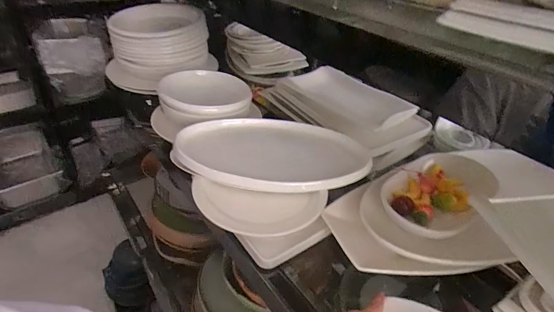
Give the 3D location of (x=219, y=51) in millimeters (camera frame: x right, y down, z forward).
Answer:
(-182, -329, 1005)

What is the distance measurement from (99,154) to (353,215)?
1.800 meters

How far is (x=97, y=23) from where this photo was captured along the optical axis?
1879 mm

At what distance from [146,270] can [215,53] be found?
0.901 meters

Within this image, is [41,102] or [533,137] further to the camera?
[41,102]

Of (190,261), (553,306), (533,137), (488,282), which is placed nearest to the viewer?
(553,306)

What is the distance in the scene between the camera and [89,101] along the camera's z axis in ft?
5.691

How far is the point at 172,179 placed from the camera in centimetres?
86.5

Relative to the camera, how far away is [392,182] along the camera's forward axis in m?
0.573

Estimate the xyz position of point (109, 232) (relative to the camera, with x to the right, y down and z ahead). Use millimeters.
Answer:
(-1020, 465, 1949)

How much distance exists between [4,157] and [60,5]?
103.8 cm

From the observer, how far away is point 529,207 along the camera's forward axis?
602 mm

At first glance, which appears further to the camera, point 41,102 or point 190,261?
point 41,102

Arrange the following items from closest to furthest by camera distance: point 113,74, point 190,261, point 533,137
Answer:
point 533,137, point 190,261, point 113,74

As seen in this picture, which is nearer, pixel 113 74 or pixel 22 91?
pixel 113 74

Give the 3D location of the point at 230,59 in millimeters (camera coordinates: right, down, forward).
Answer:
(-167, -345, 1135)

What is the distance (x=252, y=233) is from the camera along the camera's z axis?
49.5cm

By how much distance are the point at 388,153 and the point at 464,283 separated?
276 mm

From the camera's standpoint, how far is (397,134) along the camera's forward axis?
2.289 ft

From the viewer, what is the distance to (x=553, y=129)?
0.549 meters

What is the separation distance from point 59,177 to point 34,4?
0.954 metres

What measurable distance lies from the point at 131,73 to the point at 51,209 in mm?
1532

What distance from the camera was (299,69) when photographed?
1031mm
